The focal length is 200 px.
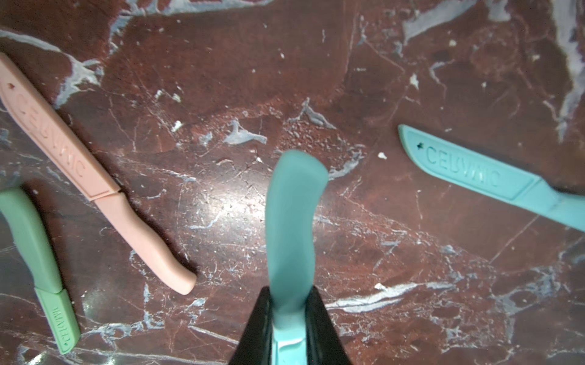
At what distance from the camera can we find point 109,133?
12.6cm

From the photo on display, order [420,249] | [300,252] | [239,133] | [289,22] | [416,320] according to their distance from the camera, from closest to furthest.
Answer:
[300,252] < [289,22] < [239,133] < [420,249] < [416,320]

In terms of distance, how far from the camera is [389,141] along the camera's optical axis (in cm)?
12.2

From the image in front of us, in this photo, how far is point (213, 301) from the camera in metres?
0.174

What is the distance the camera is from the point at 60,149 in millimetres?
124

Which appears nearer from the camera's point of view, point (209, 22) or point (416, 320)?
point (209, 22)

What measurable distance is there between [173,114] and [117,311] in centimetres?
18.2

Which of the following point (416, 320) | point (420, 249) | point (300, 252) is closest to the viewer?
point (300, 252)

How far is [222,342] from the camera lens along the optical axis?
0.636 ft

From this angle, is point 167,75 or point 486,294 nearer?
point 167,75

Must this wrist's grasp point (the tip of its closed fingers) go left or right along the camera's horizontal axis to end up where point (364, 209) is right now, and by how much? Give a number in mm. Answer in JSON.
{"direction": "right", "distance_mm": 51}

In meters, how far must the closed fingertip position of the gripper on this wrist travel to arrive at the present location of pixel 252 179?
0.067

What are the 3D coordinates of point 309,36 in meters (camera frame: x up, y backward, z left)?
(0.068, -0.104, -0.011)

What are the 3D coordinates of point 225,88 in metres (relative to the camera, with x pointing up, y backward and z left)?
(0.047, -0.114, 0.035)

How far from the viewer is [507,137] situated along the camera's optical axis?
11.8 centimetres

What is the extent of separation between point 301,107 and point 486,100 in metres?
0.100

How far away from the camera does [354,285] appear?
6.39 inches

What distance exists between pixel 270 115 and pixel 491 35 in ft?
0.382

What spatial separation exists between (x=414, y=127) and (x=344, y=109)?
4.2 centimetres

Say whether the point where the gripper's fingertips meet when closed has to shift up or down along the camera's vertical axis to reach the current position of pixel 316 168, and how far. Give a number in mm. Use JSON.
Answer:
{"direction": "up", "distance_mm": 54}

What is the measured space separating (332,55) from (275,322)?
0.116 meters

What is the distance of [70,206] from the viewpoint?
0.479 feet

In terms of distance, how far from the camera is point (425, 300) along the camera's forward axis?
0.543ft

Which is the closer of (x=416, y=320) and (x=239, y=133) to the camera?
(x=239, y=133)

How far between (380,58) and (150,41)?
0.394ft

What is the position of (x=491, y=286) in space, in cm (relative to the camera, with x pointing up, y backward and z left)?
(-7.7, -15.8, -15.7)

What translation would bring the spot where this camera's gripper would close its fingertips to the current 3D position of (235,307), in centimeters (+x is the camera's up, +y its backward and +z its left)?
(-5.3, -8.1, 4.5)
